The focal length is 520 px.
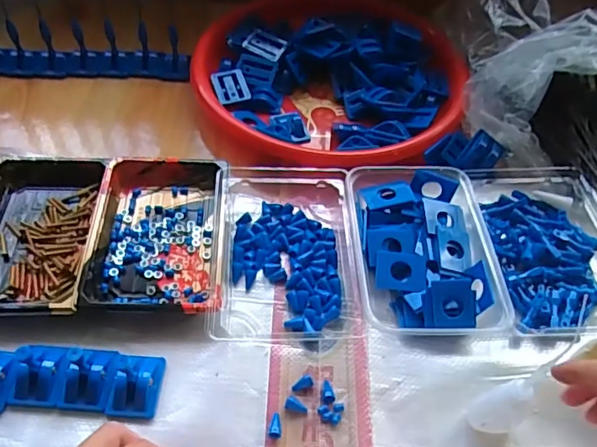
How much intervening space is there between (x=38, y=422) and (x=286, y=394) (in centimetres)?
17.3

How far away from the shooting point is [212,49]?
1.989 feet

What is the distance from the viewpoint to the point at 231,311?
0.42 meters

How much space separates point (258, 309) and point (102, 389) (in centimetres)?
12.9

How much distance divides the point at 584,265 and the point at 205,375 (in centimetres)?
32.9

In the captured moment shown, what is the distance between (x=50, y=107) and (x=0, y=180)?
13.1cm

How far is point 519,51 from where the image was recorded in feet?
1.74

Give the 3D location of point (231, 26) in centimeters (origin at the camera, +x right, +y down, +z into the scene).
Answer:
(-8.2, -24.0, 63.7)

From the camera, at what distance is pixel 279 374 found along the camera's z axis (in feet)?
1.29

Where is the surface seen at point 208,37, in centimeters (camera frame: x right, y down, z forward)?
(-10.6, -21.9, 61.4)

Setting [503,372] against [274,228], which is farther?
[274,228]

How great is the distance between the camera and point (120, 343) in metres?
0.40

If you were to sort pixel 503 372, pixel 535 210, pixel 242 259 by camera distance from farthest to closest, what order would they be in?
1. pixel 535 210
2. pixel 242 259
3. pixel 503 372

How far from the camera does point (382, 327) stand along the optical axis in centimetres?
42.1

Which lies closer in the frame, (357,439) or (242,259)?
(357,439)

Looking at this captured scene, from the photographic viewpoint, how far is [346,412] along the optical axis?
37.3 cm

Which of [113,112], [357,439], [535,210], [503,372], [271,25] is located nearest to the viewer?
[357,439]

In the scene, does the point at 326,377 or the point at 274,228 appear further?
the point at 274,228

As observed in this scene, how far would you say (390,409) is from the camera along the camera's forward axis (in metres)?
0.38

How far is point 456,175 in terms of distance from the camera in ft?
1.58

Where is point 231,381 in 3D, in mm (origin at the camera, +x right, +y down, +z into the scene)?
(-50, 117, 387)

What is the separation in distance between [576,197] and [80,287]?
44.9 centimetres

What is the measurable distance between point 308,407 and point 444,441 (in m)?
0.10
